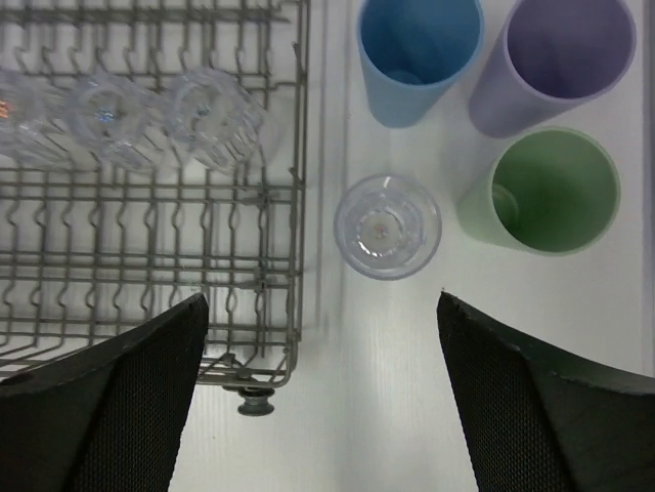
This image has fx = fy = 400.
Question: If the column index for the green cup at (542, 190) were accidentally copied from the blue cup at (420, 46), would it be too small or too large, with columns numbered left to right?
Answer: too small

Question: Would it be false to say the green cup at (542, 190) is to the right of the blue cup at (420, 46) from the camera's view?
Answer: no

